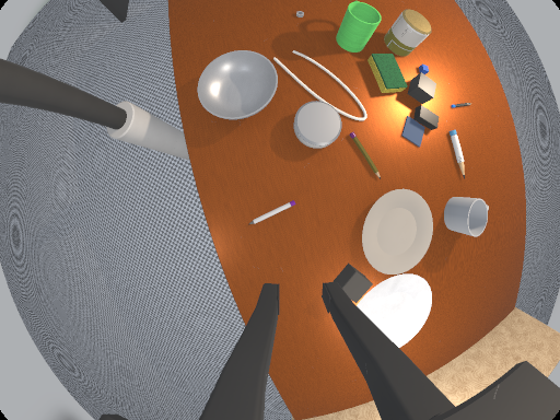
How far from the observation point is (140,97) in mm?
951

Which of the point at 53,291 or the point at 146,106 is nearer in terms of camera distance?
the point at 146,106

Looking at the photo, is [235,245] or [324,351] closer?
[235,245]

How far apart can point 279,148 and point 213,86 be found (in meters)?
0.181

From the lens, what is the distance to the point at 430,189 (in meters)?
0.394

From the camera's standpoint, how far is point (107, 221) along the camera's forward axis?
3.351 ft

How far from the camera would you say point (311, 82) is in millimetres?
372

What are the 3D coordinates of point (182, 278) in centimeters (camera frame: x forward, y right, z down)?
(105.6, -54.0, 37.7)

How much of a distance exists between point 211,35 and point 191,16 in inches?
4.21

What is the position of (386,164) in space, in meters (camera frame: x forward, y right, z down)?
(0.389, 0.215, -0.092)

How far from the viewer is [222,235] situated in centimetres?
40.0

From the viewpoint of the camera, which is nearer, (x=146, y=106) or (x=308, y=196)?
(x=308, y=196)

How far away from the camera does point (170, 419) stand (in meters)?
1.228

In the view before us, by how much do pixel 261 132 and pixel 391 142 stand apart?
262 mm

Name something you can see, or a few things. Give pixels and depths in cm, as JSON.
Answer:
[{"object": "pen", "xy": [272, 212], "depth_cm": 38.8}, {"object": "bowl", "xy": [237, 84], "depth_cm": 36.7}, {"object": "pencil", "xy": [364, 154], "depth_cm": 37.9}, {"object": "block", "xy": [353, 282], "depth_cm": 36.1}, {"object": "plate", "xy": [397, 232], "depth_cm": 39.9}, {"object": "can", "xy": [317, 124], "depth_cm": 34.7}]

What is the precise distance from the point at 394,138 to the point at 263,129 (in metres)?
0.268

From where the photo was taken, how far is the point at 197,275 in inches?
41.47

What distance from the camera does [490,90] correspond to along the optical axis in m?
0.363
